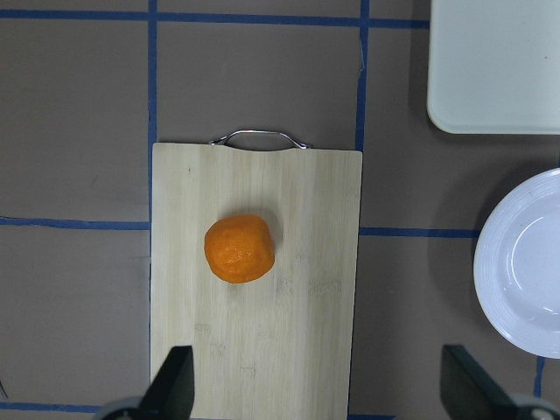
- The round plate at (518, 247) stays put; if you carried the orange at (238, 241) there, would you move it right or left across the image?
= right
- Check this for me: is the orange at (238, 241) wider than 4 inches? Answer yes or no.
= no
